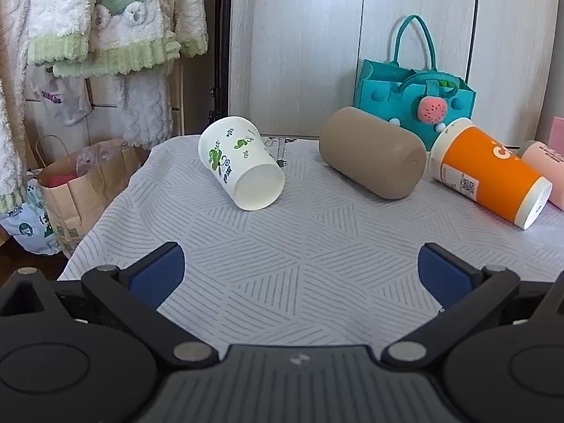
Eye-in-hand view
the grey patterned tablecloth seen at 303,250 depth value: 11.6 inches
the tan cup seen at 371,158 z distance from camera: 14.4 inches
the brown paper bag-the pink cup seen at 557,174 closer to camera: the pink cup
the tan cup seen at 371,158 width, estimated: 3.1 inches
